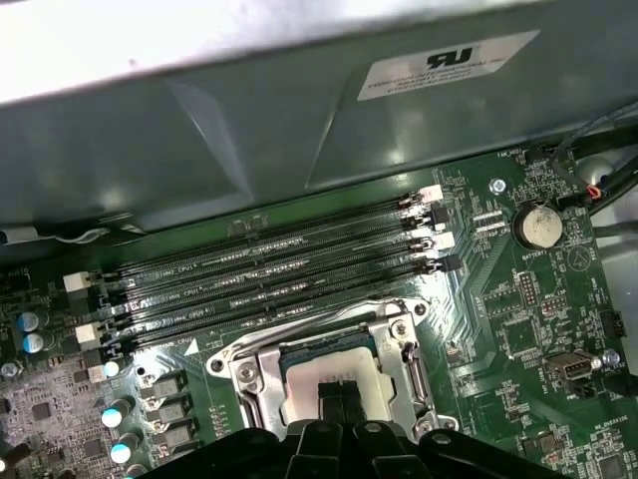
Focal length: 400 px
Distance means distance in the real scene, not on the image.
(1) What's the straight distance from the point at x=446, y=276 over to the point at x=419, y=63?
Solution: 0.133 m.
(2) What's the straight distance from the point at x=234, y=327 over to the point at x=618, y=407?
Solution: 0.189 m.
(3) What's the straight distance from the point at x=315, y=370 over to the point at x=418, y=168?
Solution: 0.101 m.
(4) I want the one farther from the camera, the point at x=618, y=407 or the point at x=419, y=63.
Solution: The point at x=618, y=407.
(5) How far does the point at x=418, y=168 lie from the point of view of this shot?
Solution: 0.179 m.
